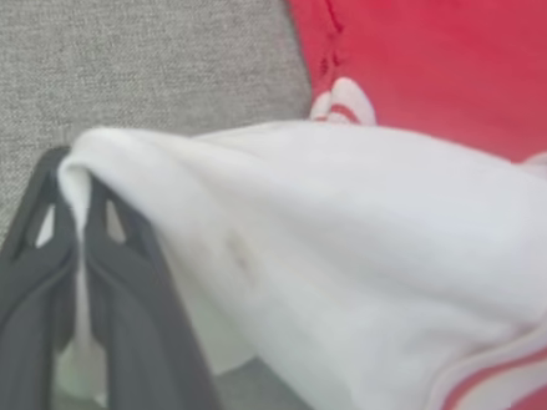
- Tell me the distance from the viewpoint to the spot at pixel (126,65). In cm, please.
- 16.6 cm
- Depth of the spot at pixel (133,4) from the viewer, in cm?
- 17.6 cm
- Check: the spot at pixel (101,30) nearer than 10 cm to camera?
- no
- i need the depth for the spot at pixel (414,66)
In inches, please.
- 7.5 in
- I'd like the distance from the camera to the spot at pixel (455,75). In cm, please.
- 19.3 cm
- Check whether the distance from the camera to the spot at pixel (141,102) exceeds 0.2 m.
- no
